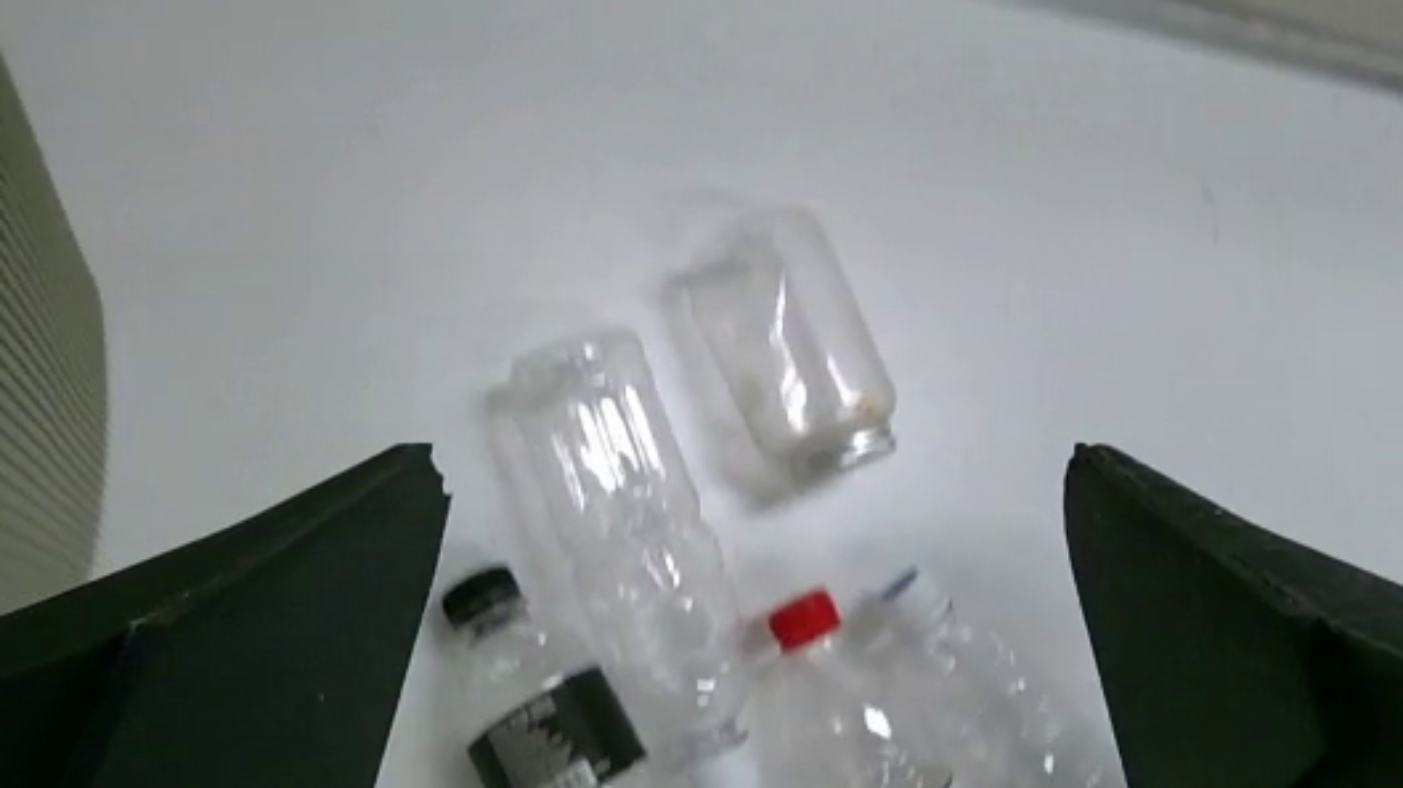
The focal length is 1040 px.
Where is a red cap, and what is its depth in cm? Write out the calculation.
Location: (810, 616)
Opposite edges: (774, 633), (834, 605)
Apparent size = √((834 − 774)² + (633 − 605)²) = 66 px
Actual size ≈ 3.0 cm
Distance = focal length × actual size ÷ apparent size = 1040 × 3.0 ÷ 66 = 47.3 cm
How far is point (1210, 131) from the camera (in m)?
0.727
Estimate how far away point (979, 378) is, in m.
0.592
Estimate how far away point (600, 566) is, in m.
0.458
